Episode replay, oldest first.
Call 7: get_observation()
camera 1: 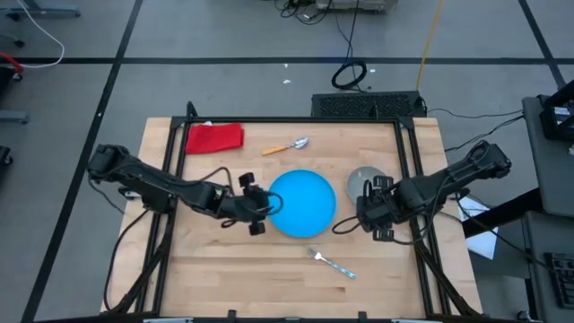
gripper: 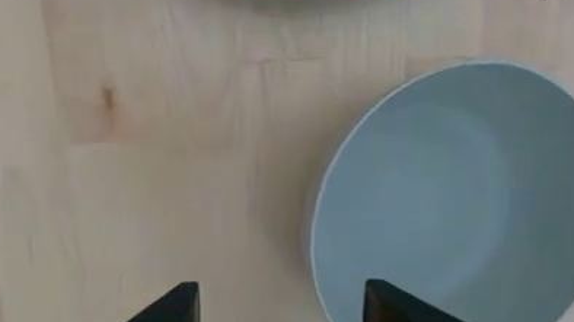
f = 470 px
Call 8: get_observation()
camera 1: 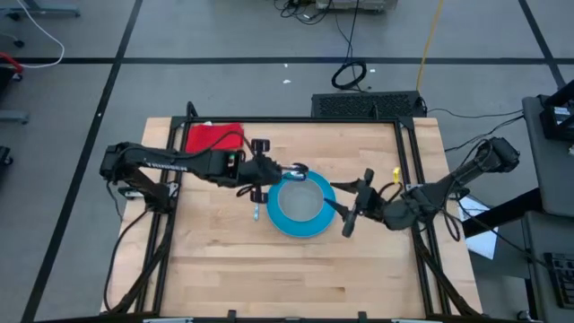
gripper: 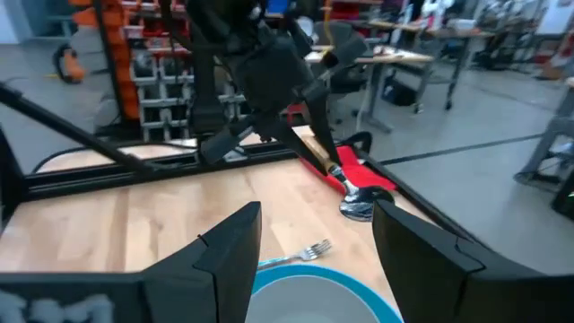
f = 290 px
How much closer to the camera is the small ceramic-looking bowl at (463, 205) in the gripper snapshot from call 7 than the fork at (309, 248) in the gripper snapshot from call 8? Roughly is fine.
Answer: 8 in.
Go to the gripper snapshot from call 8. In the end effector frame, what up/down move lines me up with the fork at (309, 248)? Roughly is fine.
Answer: Down: 9 in.
